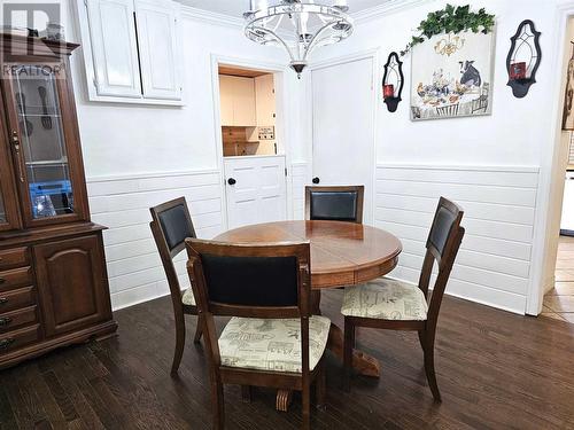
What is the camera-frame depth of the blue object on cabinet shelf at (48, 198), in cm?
239.8
